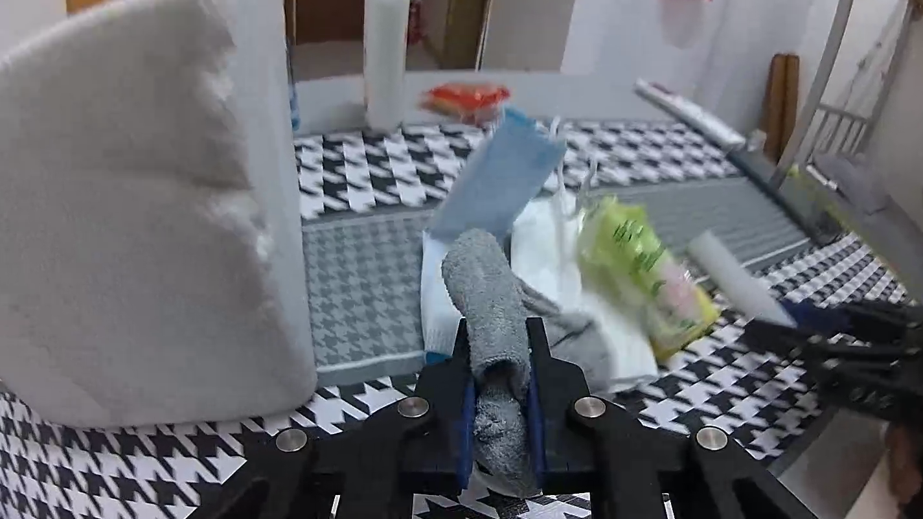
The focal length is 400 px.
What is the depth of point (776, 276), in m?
0.262
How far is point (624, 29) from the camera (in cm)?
133.6
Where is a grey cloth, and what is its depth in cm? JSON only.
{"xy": [476, 271], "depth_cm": 11.4}
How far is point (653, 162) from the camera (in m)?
0.376
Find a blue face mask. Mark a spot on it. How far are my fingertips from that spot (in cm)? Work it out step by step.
Where the fingertips would meet: at (498, 330), depth ≈ 13.1 cm
Blue face mask: at (512, 166), depth ≈ 19.6 cm
Forward = object depth - fingertip depth = 19.6 - 13.1 = 6.5 cm
Right of the fingertips ≈ 0.7 cm
Down from the fingertips ≈ -6.4 cm
Straight-line distance = √(forward² + right² + down²) = √(6.5² + 0.7² + (-6.4)²) = 9.1 cm
